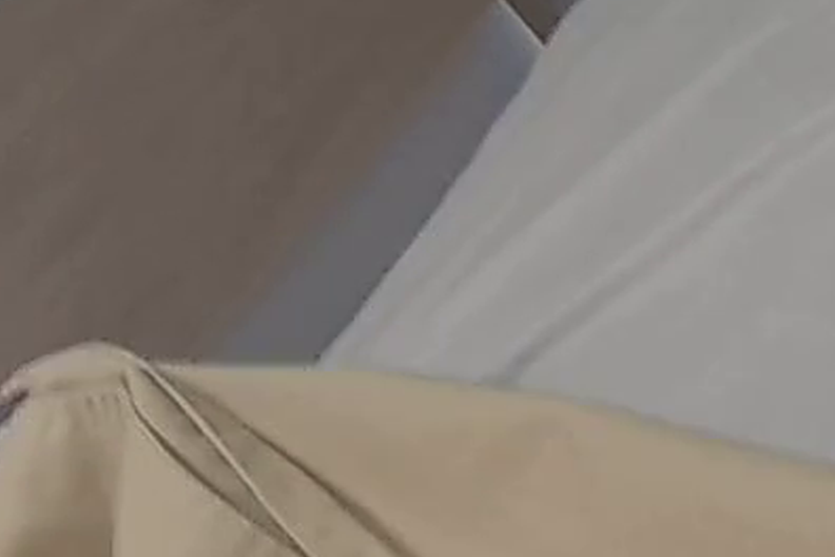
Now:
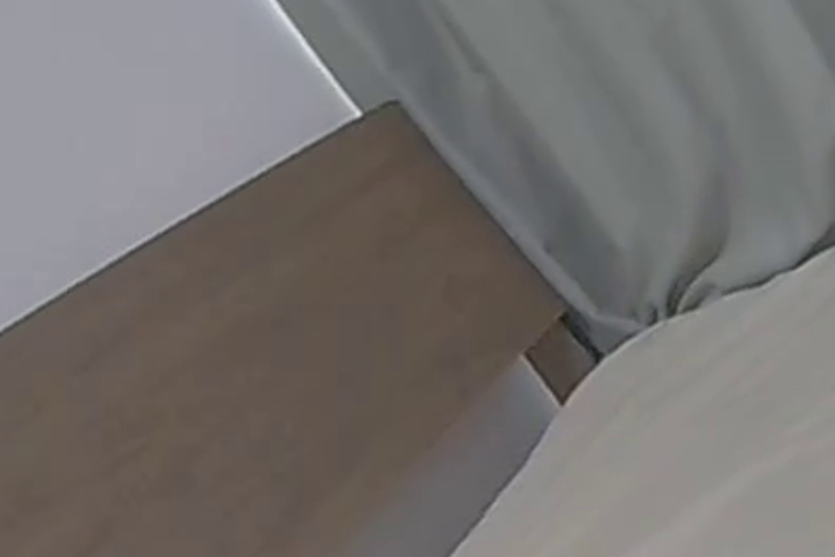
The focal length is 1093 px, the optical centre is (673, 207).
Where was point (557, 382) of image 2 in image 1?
[539, 21]
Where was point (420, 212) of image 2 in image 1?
out of view
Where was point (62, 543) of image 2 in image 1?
[57, 216]
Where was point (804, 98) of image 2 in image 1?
out of view
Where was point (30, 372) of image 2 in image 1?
[3, 53]
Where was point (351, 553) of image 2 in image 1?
[349, 201]
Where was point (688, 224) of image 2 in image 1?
out of view
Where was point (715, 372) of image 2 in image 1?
out of view
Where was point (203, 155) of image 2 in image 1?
out of view
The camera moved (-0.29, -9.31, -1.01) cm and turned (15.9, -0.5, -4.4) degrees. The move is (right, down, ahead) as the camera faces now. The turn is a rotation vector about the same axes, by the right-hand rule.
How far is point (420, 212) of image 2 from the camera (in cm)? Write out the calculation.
In image 1: out of view, so can't triangulate
Estimated depth ≈ 145.4 cm
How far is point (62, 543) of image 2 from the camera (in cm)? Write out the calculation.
In image 1: (57, 216)
Lens distortion: too large to triangulate
Estimated depth ≈ 93.8 cm
